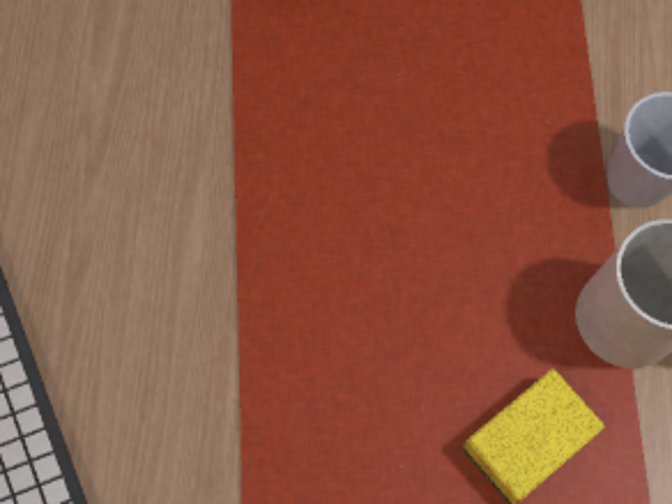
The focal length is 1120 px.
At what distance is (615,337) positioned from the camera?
32.99 inches

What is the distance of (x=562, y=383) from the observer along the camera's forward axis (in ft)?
2.762

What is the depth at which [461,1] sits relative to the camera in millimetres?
992

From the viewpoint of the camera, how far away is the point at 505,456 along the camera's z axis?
817 mm

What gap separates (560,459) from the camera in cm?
82.0
